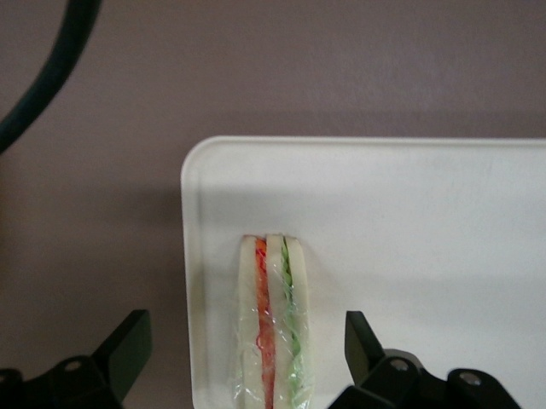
Going straight from the sandwich at pixel (x=273, y=333) to point (x=528, y=382) covers 222 millimetres.
The estimated depth of the cream tray at pixel (x=409, y=221) from the camera is 257 millimetres.
From the lens, the sandwich at pixel (x=273, y=333) is about 238 millimetres away.
From the look of it, point (x=318, y=129) is 251 millimetres from the camera.
From the camera's viewpoint, the farther of point (x=471, y=31) and point (x=60, y=370) is point (x=471, y=31).
The range from the camera to point (x=528, y=382) is 275 millimetres.
